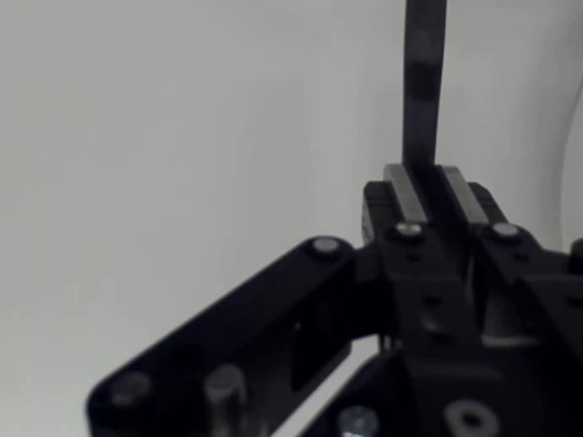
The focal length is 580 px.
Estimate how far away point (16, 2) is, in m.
0.298
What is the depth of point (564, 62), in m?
0.214
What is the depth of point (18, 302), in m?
0.303
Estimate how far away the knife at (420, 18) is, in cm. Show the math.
Actual span ≈ 1.1 cm
Endpoints: (404, 18), (445, 20)
Apparent span = √((445 − 404)² + (20 − 18)²) = 41 px
Depth = focal length × actual span ÷ apparent span = 580 × 1.1 ÷ 41 = 15.6 cm
